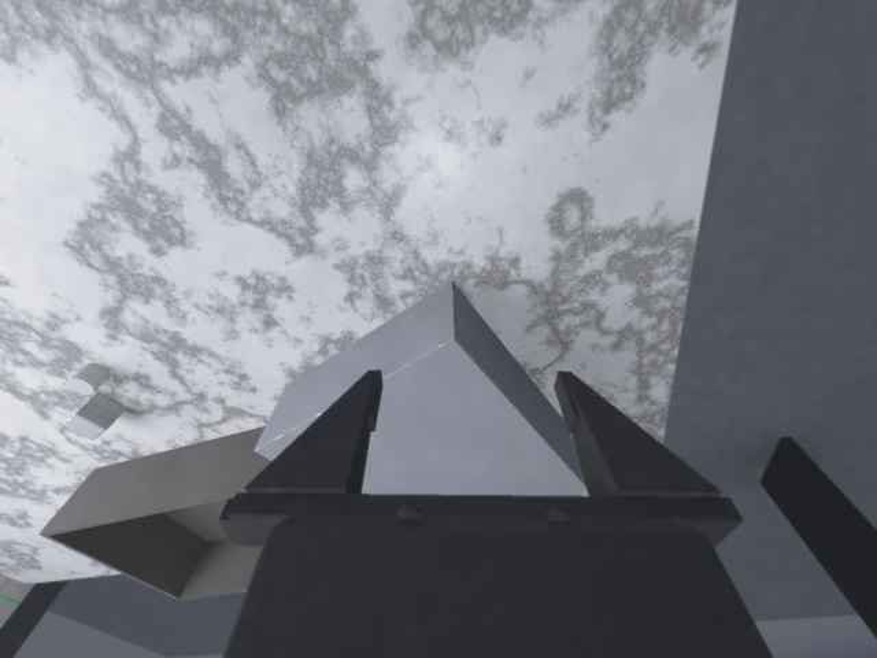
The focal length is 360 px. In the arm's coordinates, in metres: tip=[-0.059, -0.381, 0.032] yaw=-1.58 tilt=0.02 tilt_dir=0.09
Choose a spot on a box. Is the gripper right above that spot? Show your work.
Box: at (440, 409)
Spot straight below the gripper: (458, 250)
Gap right in the picture ≈ -0.010 m
Gap up in the picture ≈ -0.073 m
Picture right, in the arm's axes = (cos(yaw), sin(yaw)) = (cos(-1.58), sin(-1.58)) = (-0.009, -1.000)
Picture up, in the arm's axes = (-sin(yaw), cos(yaw)) = (1.000, -0.009)
Move = gap right × picture right + gap up × picture up = -0.010 × (-0.009, -1.000) + (-0.073) × (1.000, -0.009) = (-0.073, 0.011) m
New position = tip + move = (-0.059, -0.381) + (-0.073, 0.011) = (-0.132, -0.370) m
Length of the move = √((-0.073)² + 0.011²) = 0.074 m
Lined up (within 0.02 m)? 0.074 ≥ 0.02, so no
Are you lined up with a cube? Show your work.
Cube: at (95, 416)
Spot straight below the gripper: (458, 250)
Gap right in the picture ≈ -0.284 m
Gap up in the picture ≈ -0.133 m
Picture right, in the arm's axes = (cos(yaw), sin(yaw)) = (cos(-1.58), sin(-1.58)) = (-0.009, -1.000)
Picture up, in the arm's axes = (-sin(yaw), cos(yaw)) = (1.000, -0.009)
Move = gap right × picture right + gap up × picture up = -0.284 × (-0.009, -1.000) + (-0.133) × (1.000, -0.009) = (-0.130, 0.285) m
New position = tip + move = (-0.059, -0.381) + (-0.130, 0.285) = (-0.189, -0.096) m
Length of the move = √((-0.130)² + 0.285²) = 0.313 m
Lined up (within 0.02 m)? 0.313 ≥ 0.02, so no
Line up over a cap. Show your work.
Cap: at (88, 379)
Spot straight below the gripper: (458, 250)
Gap right in the picture ≈ -0.271 m
Gap up in the picture ≈ -0.095 m
Picture right, in the arm's axes = (cos(yaw), sin(yaw)) = (cos(-1.58), sin(-1.58)) = (-0.009, -1.000)
Picture up, in the arm's axes = (-sin(yaw), cos(yaw)) = (1.000, -0.009)
Move = gap right × picture right + gap up × picture up = -0.271 × (-0.009, -1.000) + (-0.095) × (1.000, -0.009) = (-0.093, 0.272) m
New position = tip + move = (-0.059, -0.381) + (-0.093, 0.272) = (-0.152, -0.109) m
Length of the move = √((-0.093)² + 0.272²) = 0.287 m
Lined up before moving (within 0.02 m)? 0.287 ≥ 0.02, so no
